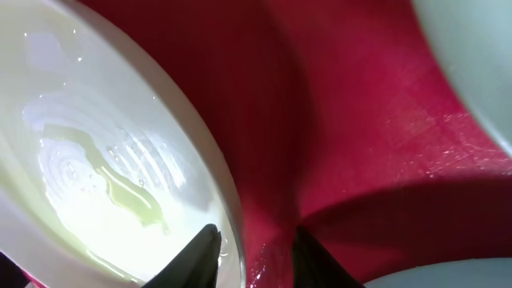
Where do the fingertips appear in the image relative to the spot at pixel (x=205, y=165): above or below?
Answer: below
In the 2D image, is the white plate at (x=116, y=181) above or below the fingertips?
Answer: above
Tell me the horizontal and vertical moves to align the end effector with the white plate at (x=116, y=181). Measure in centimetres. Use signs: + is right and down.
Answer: [-5.9, -1.0]
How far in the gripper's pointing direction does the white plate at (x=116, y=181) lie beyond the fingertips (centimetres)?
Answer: 2.2
